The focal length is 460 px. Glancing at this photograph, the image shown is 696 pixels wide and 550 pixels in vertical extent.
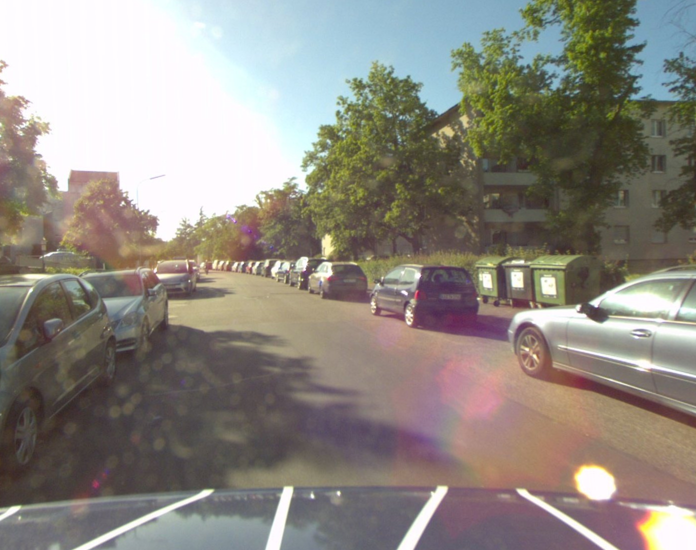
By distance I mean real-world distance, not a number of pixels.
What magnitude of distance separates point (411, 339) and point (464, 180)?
2907 centimetres

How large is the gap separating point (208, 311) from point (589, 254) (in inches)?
848

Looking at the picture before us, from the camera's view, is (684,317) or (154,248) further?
(154,248)

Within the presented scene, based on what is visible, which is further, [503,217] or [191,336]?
[503,217]

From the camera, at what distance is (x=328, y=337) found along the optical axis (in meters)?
9.87

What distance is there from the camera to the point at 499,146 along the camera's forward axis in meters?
25.5

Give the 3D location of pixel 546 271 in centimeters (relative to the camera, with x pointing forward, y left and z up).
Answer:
(1175, -468, 10)

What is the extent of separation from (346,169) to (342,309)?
2501 centimetres

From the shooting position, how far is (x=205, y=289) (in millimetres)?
24584

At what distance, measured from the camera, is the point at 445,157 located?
3494cm

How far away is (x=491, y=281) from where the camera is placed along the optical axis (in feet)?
45.9

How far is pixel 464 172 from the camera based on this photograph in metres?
36.6

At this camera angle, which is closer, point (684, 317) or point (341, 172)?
point (684, 317)

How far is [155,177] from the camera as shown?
120 feet

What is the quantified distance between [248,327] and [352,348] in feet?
10.9

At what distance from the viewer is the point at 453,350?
8844mm

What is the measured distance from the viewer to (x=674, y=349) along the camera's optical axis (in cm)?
442

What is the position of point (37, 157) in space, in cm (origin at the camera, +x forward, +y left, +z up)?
(1722, 1294, 488)

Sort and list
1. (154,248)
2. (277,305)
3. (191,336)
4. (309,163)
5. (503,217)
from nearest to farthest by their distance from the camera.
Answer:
(191,336)
(277,305)
(503,217)
(309,163)
(154,248)

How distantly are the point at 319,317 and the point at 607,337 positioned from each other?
8747 mm

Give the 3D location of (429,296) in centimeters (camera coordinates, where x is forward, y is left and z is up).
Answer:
(1039, -171, -47)

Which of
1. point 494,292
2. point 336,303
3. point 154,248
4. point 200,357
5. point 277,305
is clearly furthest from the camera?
point 154,248

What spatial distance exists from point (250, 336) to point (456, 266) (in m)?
10.1
